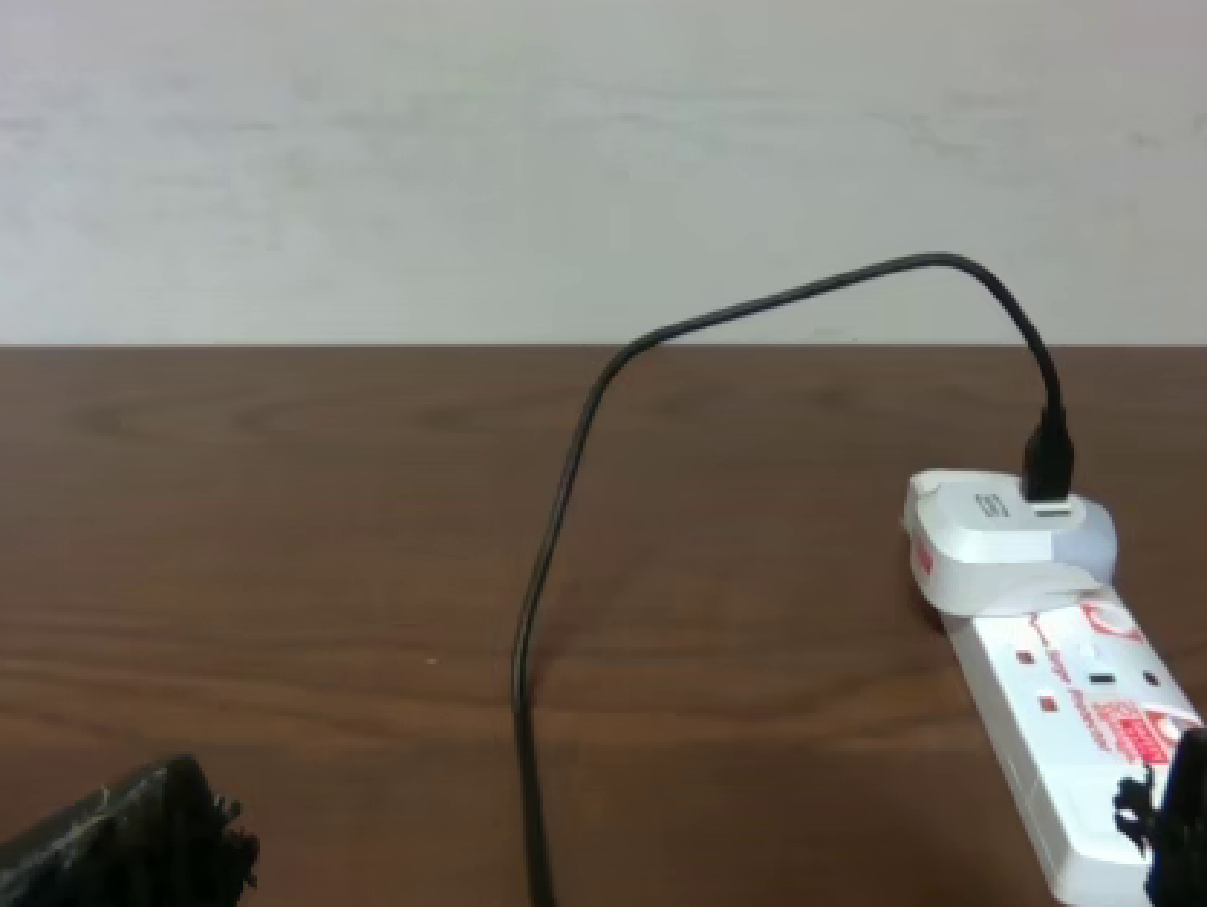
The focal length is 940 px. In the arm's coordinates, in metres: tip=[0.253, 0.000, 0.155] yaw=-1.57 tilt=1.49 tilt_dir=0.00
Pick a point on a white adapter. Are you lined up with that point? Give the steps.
White adapter: at (1084, 706)
Where the gripper would land, going straight down: below the picture
Gap right in the picture ≈ 0.130 m
Gap up in the picture ≈ 0.162 m
Picture right, in the arm's axes = (cos(yaw), sin(yaw)) = (cos(-1.57), sin(-1.57)) = (0.001, -1.000)
Picture up, in the arm's axes = (-sin(yaw), cos(yaw)) = (1.000, 0.001)
Move = gap right × picture right + gap up × picture up = 0.130 × (0.001, -1.000) + 0.162 × (1.000, 0.001) = (0.162, -0.130) m
Target = tip + move = (0.253, 0.000) + (0.162, -0.130) = (0.415, -0.130) m
Distance to move = √(0.162² + (-0.130)²) = 0.208 m
Lined up (within 0.02 m)? 0.208 ≥ 0.02, so no
